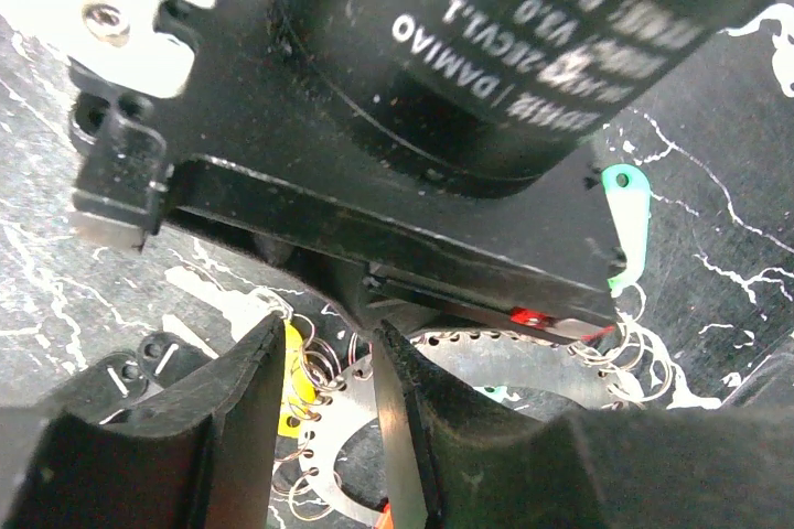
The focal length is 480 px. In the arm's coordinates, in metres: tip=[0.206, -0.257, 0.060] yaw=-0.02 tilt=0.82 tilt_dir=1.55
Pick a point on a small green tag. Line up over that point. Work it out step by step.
Small green tag: at (626, 184)
Where the gripper would land: (327, 306)
Error right in the image ~ 0.118 m
Error up in the image ~ 0.049 m
Image right, in the arm's axes = (cos(yaw), sin(yaw)) = (cos(-0.02), sin(-0.02)) = (1.000, -0.020)
Image up, in the arm's axes = (-sin(yaw), cos(yaw)) = (0.020, 1.000)
Move = error right * image right + error up * image up = 0.118 * (1.000, -0.020) + 0.049 * (0.020, 1.000) = (0.119, 0.047) m
New position = tip + move = (0.206, -0.257) + (0.119, 0.047) = (0.325, -0.210) m
Distance to move = sqrt(0.119**2 + 0.047**2) = 0.128 m
Lined up to begin with (within 0.02 m)? 0.128 >= 0.02, so no
